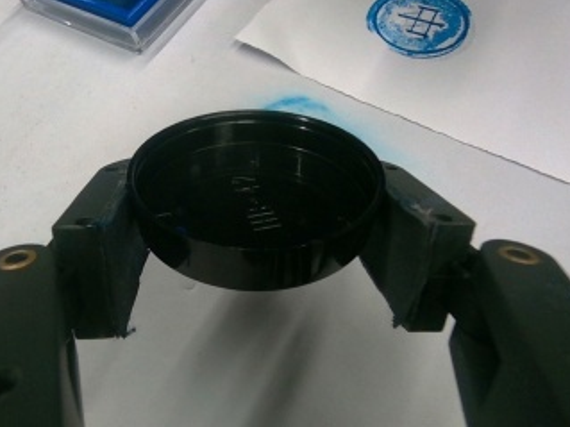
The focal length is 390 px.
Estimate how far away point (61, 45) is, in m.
0.197
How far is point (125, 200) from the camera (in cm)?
8.0
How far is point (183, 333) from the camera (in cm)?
12.7
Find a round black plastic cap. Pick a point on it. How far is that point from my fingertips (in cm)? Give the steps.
Where the fingertips would meet: pixel (246, 196), depth ~ 10.8 cm
Round black plastic cap: pixel (256, 199), depth ~ 9.0 cm
Ahead = object depth - fingertip depth = 9.0 - 10.8 = -1.8 cm
Right of the fingertips ~ 0.2 cm
Down from the fingertips ~ 0.1 cm
Total distance = sqrt(ahead**2 + right**2 + down**2) = sqrt((-1.8)**2 + 0.2**2 + 0.1**2) = 1.8 cm
